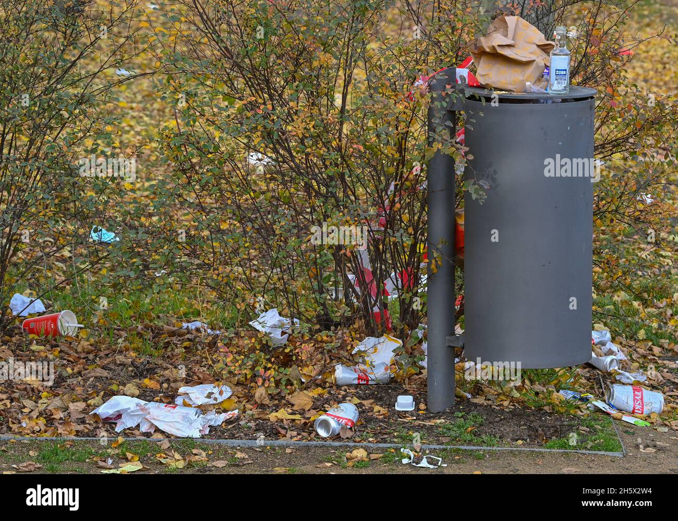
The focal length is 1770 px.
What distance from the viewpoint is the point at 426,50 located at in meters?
9.02

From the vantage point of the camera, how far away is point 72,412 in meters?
8.63

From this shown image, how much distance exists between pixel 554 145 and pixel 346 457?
5.47 feet

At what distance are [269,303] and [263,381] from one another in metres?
0.68

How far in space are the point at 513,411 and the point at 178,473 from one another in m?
2.02

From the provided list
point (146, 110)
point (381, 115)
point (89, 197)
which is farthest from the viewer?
point (146, 110)

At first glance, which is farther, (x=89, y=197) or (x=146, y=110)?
(x=146, y=110)

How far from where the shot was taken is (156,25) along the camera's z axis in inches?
894

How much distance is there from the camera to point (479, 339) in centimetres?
809

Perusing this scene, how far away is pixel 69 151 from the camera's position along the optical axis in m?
9.98

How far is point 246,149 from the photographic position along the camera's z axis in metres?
9.01

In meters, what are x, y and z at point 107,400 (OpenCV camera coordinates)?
(-1.18, 0.71, 9.01)

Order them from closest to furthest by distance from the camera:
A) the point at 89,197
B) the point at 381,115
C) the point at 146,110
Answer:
the point at 381,115
the point at 89,197
the point at 146,110

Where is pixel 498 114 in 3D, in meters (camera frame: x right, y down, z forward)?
(0.69, -0.63, 7.63)

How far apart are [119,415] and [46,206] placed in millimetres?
1659

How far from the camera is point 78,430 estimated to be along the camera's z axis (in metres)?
8.34

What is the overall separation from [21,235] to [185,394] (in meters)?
1.73

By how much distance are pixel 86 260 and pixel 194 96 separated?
161 centimetres

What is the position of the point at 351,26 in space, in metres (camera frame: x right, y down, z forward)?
(0.06, -1.12, 8.48)

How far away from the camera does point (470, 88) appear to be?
780cm

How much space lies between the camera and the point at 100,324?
10805 mm

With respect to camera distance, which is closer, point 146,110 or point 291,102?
point 291,102

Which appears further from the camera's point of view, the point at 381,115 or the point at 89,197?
the point at 89,197
